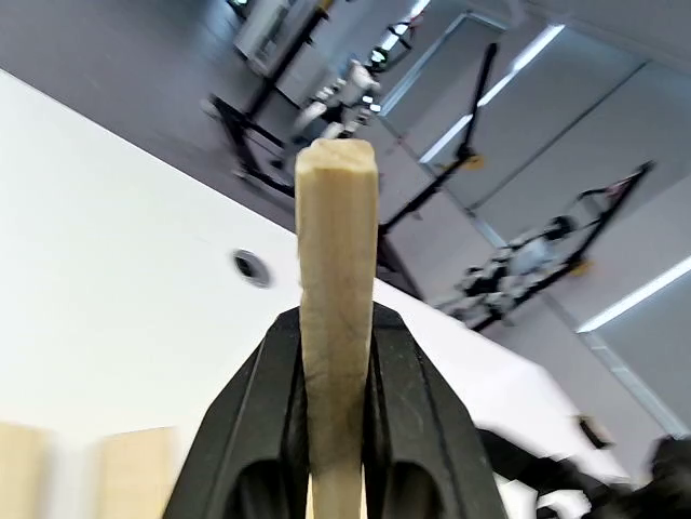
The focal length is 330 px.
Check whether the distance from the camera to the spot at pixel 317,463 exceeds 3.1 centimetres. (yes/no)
yes

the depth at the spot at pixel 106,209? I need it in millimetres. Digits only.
294

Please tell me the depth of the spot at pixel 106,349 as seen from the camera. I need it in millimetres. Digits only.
219

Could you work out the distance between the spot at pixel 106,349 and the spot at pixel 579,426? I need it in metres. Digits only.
1.257

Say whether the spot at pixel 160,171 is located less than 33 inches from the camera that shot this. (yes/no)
yes

